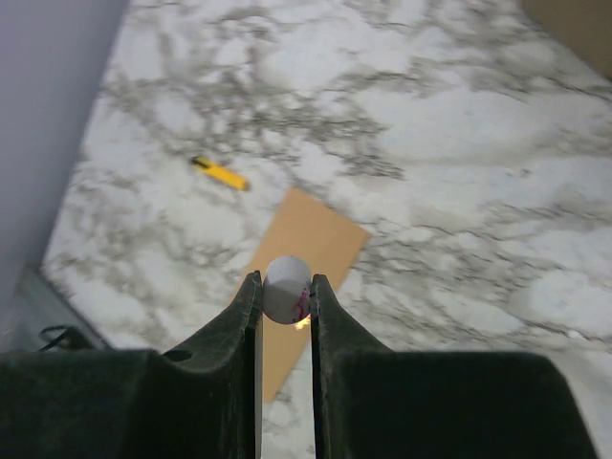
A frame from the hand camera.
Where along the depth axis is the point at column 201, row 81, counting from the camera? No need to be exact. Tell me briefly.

It's about 51 cm away.

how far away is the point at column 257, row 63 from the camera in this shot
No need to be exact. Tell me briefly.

Around 47 cm.

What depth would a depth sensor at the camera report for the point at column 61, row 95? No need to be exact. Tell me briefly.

Estimated at 63 cm.

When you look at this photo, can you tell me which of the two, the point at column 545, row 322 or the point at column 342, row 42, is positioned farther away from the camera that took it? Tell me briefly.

That's the point at column 342, row 42.

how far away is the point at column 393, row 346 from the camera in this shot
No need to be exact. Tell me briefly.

About 36 cm from the camera.

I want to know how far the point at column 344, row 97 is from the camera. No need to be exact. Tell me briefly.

I'd say 41 cm.

